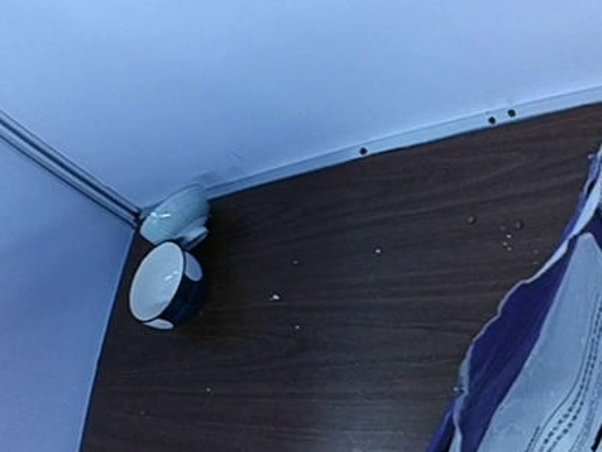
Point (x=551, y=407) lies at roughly 15.4 centimetres from the camera.
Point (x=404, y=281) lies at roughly 50.5 centimetres from the camera.
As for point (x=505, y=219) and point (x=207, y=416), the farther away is point (x=207, y=416).
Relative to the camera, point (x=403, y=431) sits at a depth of 42.7 centimetres.
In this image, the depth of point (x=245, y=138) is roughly 69.6 centimetres.
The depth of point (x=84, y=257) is 85.1 centimetres.
